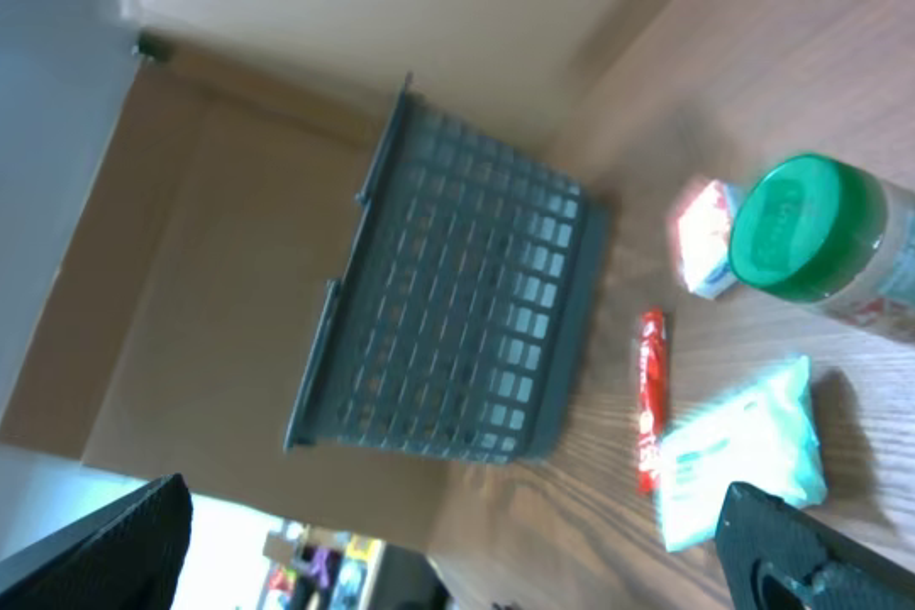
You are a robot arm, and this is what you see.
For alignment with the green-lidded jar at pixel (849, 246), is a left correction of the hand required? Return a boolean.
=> false
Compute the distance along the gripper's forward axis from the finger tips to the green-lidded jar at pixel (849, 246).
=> 14.6cm
